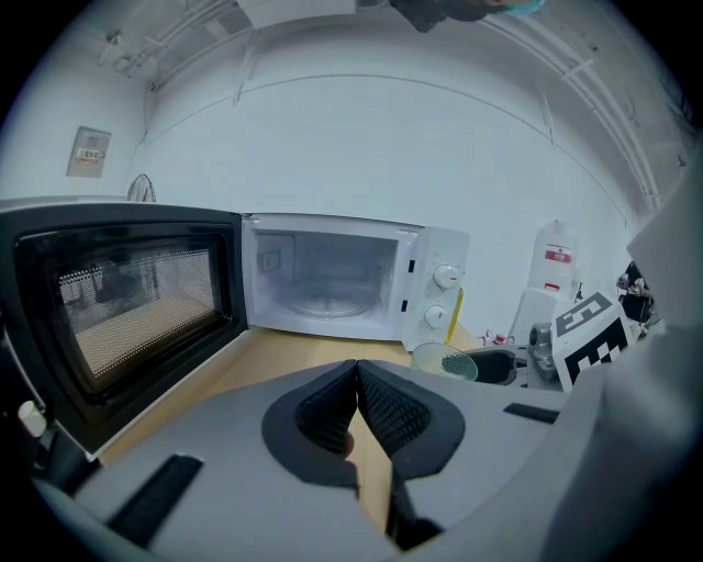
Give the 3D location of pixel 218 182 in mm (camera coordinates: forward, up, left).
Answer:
(761, 592, 817)

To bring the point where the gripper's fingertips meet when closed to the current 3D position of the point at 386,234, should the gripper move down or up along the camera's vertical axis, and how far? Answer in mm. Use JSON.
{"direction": "up", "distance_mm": 132}

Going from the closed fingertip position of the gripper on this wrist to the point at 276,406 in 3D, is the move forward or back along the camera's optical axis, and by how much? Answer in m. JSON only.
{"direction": "back", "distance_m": 0.058}

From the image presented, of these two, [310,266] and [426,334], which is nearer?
[426,334]

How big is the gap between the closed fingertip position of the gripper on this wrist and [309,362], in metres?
0.197

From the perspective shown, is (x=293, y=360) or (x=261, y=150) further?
(x=261, y=150)

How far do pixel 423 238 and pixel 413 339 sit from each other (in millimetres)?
185

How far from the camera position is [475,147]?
722mm

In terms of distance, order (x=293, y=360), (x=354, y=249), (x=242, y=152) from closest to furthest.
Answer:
(x=293, y=360), (x=354, y=249), (x=242, y=152)

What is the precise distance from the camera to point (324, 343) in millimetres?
320

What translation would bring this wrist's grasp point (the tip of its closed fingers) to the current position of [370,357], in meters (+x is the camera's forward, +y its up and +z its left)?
(0.181, -0.092, -0.027)

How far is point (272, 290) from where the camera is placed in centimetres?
42.5

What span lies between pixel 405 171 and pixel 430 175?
0.140 m

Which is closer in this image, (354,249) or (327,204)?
(354,249)

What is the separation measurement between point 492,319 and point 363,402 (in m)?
1.304

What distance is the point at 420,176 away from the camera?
2.522 ft

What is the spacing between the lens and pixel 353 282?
55.8cm

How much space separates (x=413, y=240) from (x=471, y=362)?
0.210 metres

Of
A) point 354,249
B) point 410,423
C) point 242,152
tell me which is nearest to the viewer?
point 410,423

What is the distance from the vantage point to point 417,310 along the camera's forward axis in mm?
278

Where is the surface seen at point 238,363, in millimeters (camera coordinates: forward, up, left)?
(233, -145, 193)

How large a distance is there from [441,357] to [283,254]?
0.490 m

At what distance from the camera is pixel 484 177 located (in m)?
0.758

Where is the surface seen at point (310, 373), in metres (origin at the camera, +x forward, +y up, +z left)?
(0.084, -0.053, 0.023)

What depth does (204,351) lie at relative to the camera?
7.86 inches

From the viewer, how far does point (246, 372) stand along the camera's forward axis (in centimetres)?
22.0

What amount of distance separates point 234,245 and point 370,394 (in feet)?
1.001
